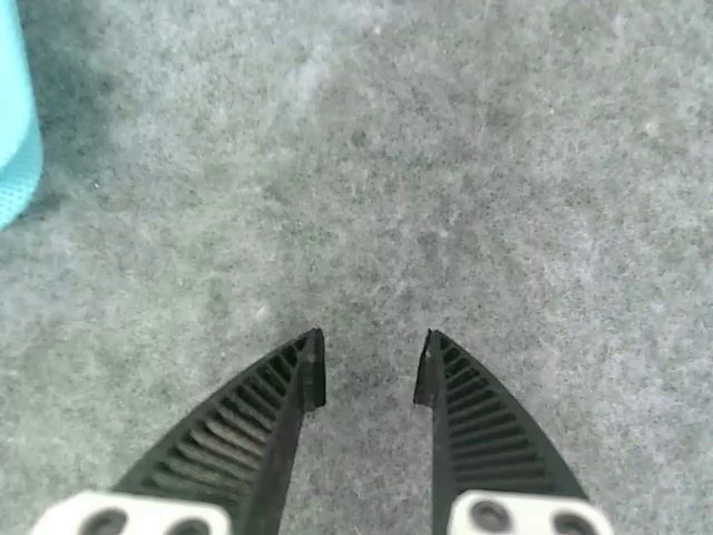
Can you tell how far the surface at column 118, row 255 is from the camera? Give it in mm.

131 millimetres or so.

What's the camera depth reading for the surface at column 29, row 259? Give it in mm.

Roughly 129 millimetres from the viewpoint.

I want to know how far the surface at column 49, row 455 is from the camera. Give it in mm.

Maybe 125 millimetres.

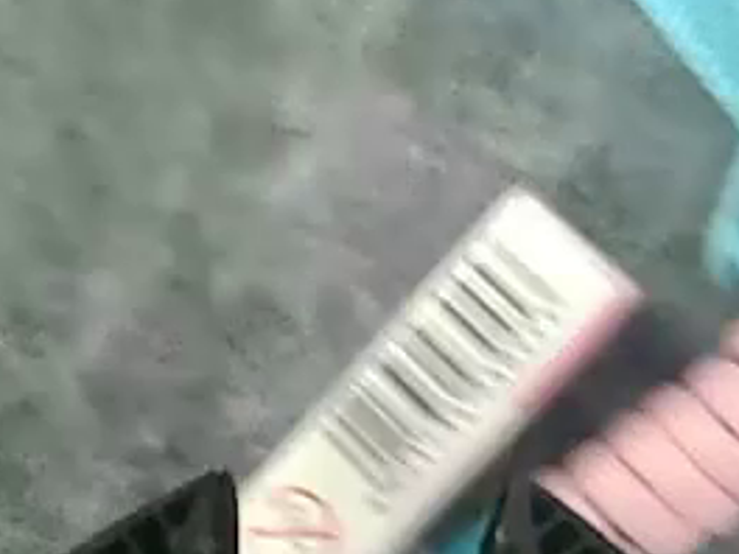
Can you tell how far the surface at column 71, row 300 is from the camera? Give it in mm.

162 millimetres or so.

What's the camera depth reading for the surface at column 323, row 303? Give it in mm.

Roughly 156 millimetres from the viewpoint.

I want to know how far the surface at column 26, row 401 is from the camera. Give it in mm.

Maybe 164 millimetres.

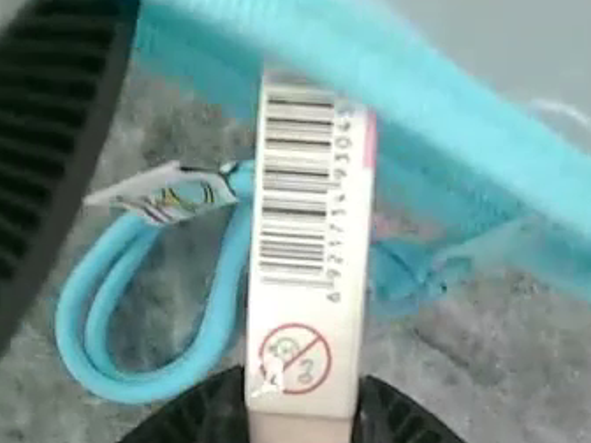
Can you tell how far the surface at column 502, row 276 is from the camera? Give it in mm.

221 millimetres or so.

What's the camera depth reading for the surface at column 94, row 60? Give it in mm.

Roughly 108 millimetres from the viewpoint.

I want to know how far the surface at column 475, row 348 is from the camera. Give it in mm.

Maybe 226 millimetres.

